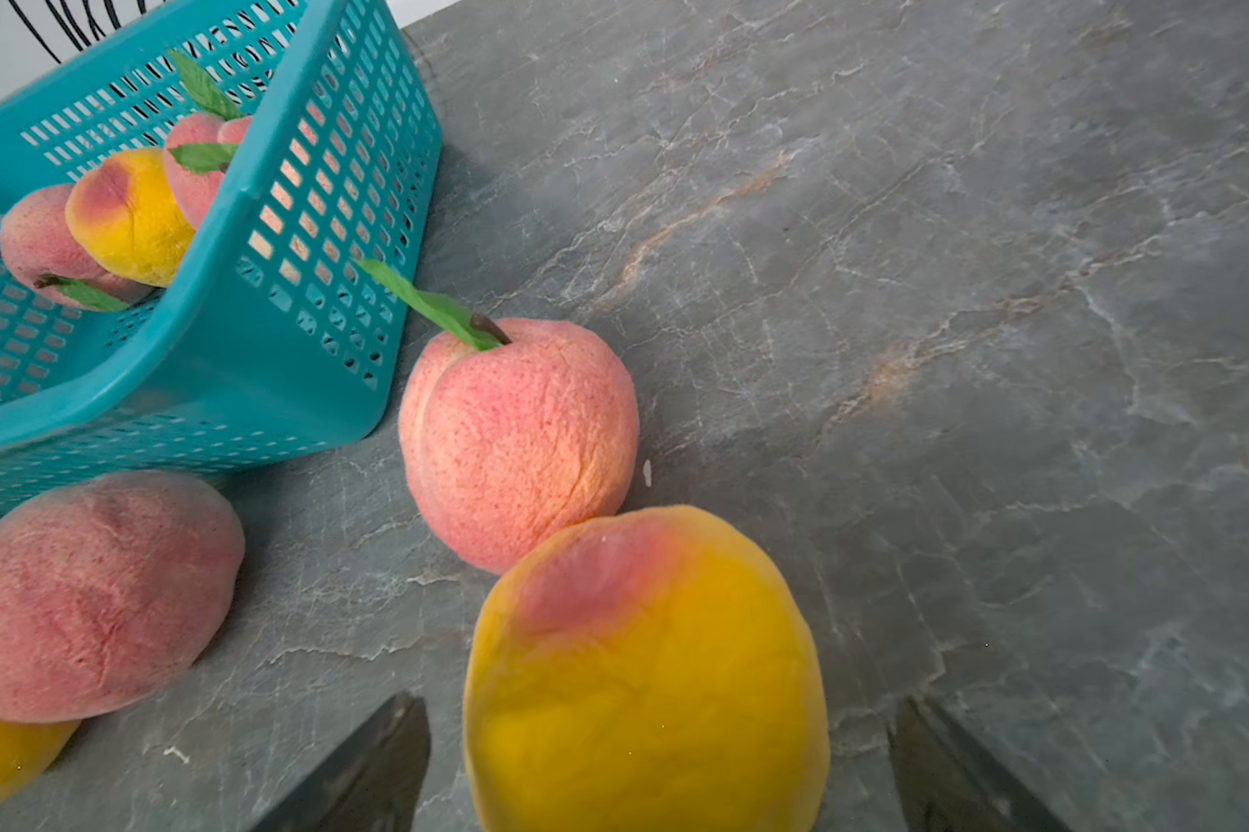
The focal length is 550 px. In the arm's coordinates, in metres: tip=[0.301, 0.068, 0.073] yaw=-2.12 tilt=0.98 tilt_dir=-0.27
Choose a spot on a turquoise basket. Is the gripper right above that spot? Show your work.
Turquoise basket: pixel (145, 384)
Spot straight below the gripper: (664, 660)
Offset right in the picture ≈ -0.144 m
Offset up in the picture ≈ 0.059 m
Picture right, in the arm's axes = (cos(yaw), sin(yaw)) = (cos(-2.12), sin(-2.12)) = (-0.522, -0.853)
Picture up, in the arm's axes = (-sin(yaw), cos(yaw)) = (0.853, -0.522)
Move = offset right · picture right + offset up · picture up = -0.144 · (-0.522, -0.853) + 0.059 · (0.853, -0.522) = (0.125, 0.092) m
New position = tip + move = (0.301, 0.068) + (0.125, 0.092) = (0.426, 0.160) m
Length of the move = √(0.125² + 0.092²) = 0.155 m
Lined up (within 0.02 m)? 0.155 ≥ 0.02, so no
